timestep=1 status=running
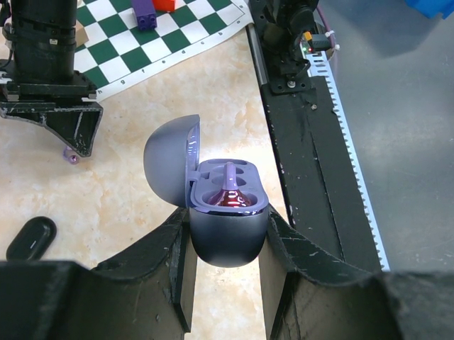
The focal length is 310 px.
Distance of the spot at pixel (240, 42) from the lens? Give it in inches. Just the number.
20.7
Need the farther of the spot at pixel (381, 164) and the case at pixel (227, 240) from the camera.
spot at pixel (381, 164)
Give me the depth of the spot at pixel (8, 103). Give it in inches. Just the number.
11.6
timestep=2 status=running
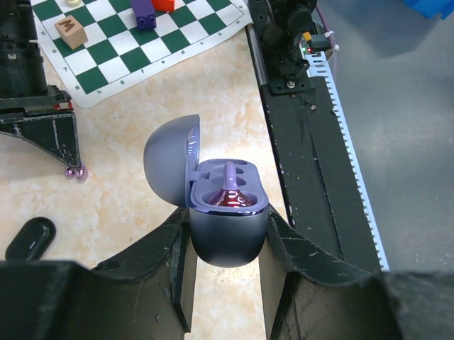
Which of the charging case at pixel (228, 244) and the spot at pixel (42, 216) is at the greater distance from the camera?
spot at pixel (42, 216)
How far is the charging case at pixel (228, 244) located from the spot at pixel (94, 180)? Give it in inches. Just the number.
14.8
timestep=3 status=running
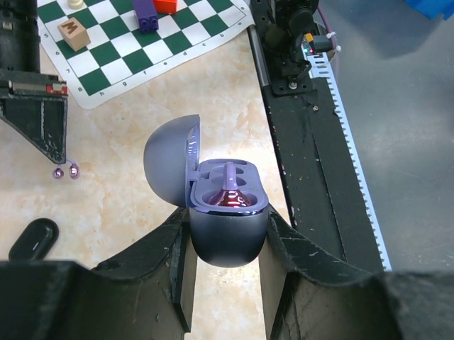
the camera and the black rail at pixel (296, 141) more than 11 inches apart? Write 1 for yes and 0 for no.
1
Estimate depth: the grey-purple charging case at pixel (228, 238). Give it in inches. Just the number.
3.8
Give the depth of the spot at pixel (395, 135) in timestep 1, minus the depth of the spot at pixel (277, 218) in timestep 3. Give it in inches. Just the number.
15.2
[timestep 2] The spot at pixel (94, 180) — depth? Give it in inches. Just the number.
16.7
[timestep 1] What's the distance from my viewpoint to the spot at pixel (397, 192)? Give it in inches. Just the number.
18.9
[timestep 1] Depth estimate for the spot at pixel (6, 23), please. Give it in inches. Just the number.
11.6
